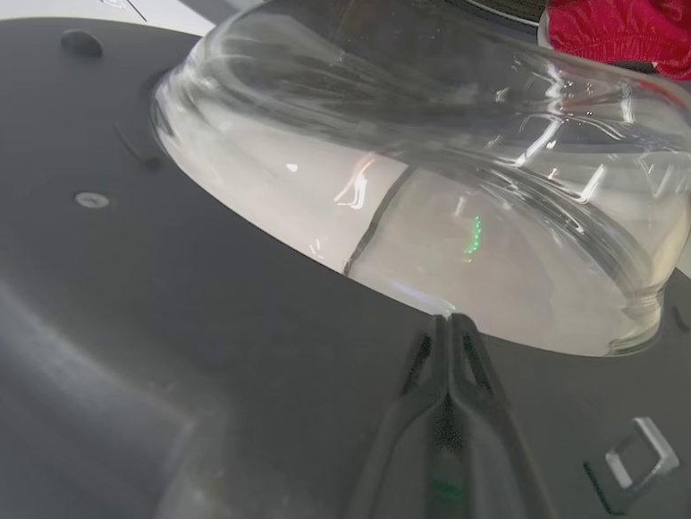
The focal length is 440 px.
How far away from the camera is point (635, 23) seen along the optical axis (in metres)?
0.25

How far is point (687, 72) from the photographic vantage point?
0.771 feet

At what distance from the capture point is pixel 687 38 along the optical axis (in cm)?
22.9

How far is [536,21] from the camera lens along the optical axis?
1.097 feet

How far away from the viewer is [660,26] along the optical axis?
0.24 m

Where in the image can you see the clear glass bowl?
(434, 168)
